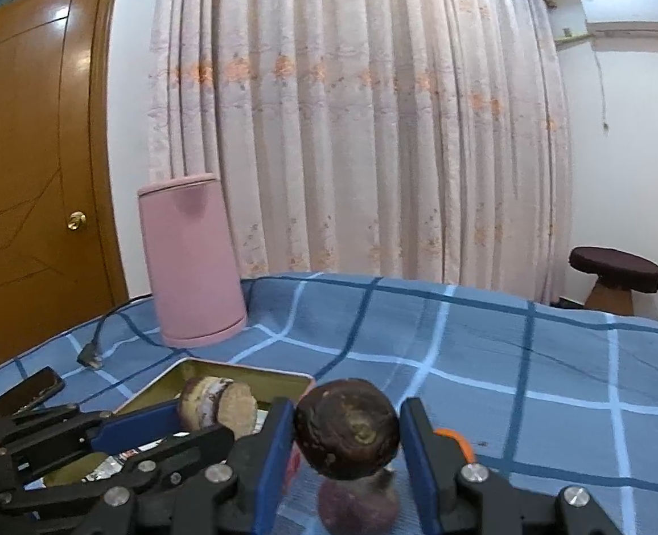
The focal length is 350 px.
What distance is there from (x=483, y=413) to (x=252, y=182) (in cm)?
99.4

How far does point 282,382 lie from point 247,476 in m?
0.22

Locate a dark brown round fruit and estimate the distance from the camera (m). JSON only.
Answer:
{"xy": [346, 429], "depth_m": 0.107}

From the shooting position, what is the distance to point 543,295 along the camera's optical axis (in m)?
2.10

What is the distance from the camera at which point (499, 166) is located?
166.7 cm

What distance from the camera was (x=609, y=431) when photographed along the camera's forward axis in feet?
0.67

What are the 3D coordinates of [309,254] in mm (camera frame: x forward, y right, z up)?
(1261, -69, 48)

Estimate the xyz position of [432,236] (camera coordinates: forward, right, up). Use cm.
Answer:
(142.8, 43.3, 14.0)

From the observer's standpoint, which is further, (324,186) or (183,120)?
(324,186)

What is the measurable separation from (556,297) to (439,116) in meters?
1.69

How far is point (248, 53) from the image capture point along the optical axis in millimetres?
1008

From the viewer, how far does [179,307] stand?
0.44 meters

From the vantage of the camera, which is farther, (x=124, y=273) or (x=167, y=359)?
(x=124, y=273)

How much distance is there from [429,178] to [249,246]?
0.78m

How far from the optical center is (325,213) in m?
1.26

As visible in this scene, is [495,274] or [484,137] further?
[495,274]

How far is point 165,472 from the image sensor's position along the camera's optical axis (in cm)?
10.4

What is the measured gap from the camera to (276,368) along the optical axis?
38.2cm

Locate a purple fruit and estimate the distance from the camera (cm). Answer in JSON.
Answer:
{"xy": [357, 510], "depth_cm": 15.2}

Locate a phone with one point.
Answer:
(21, 395)
